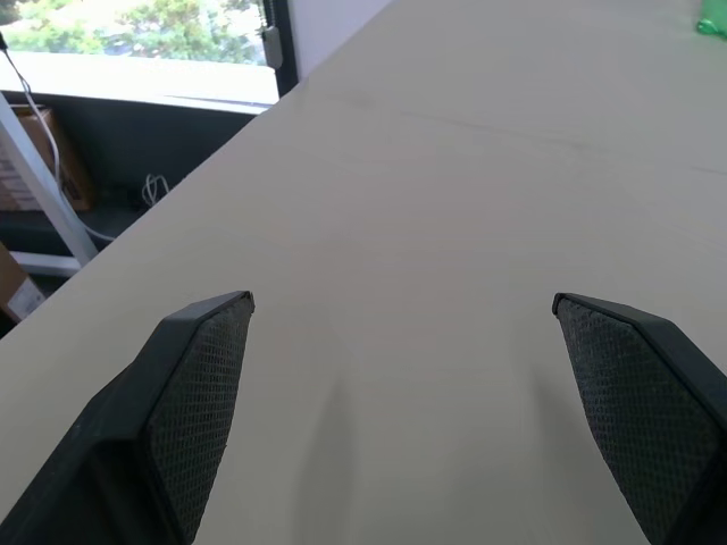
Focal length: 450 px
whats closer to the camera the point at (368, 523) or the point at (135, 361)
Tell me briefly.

The point at (135, 361) sits closer.

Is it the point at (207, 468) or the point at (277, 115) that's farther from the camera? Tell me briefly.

That's the point at (277, 115).

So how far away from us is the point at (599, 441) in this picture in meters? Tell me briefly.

The camera is 0.084 m from the point at (599, 441).

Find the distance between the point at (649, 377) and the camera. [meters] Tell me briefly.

The depth is 0.069 m.

